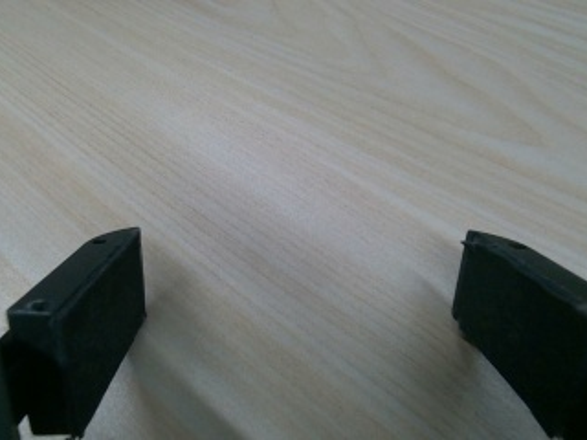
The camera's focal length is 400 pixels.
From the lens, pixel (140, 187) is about 0.116 meters away.
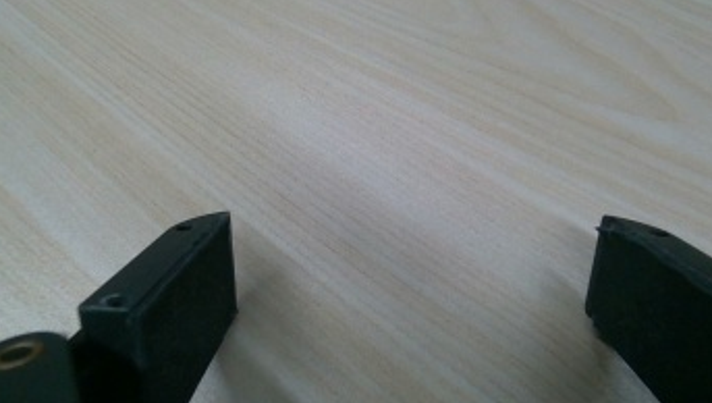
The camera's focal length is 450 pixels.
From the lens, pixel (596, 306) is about 0.093 meters away.
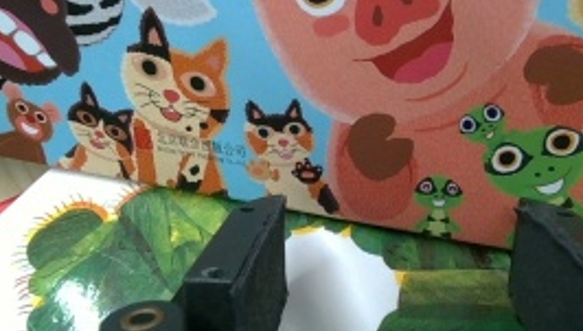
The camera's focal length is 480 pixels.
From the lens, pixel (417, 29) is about 0.074 meters away.
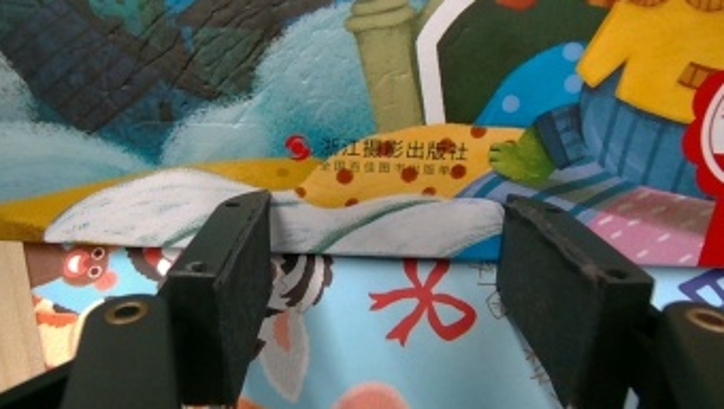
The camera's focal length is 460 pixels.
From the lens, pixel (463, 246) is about 0.108 meters away.
